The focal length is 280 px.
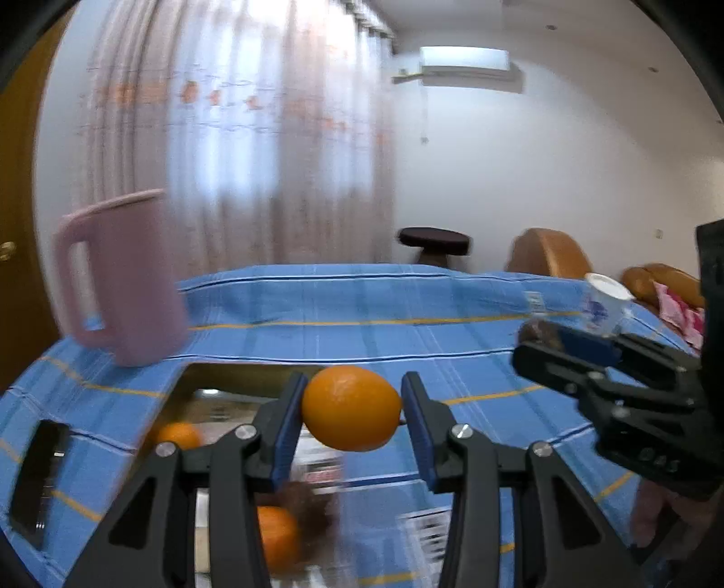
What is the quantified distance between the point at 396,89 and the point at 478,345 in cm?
273.9

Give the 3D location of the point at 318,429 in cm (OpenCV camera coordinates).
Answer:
(-1.4, 4.6, 9.9)

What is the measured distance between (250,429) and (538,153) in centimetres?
277.0

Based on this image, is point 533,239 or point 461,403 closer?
point 461,403

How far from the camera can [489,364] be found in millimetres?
311

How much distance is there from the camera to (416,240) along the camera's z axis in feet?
6.661

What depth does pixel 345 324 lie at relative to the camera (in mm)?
387

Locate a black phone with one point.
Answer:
(39, 475)

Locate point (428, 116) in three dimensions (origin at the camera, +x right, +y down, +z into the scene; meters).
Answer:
(0.686, -1.795, 2.045)

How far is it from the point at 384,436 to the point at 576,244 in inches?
65.42

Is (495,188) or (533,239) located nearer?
(533,239)

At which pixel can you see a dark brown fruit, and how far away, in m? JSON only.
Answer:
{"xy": [312, 502], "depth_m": 0.127}

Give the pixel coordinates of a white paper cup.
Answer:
(604, 303)

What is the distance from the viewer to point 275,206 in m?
1.298

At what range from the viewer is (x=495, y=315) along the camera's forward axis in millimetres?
406

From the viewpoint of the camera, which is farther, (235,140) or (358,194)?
(358,194)

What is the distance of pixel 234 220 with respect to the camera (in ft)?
3.635

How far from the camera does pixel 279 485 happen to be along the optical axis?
67 millimetres

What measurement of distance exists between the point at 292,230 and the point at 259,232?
0.203m

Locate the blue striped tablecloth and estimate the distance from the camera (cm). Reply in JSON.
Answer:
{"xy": [362, 312], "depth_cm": 40.2}

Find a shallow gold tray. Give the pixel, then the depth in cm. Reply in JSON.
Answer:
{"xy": [226, 376], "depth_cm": 23.5}

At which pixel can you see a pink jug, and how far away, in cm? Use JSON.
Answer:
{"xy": [122, 281], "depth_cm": 24.1}

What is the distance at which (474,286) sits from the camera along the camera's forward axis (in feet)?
1.375
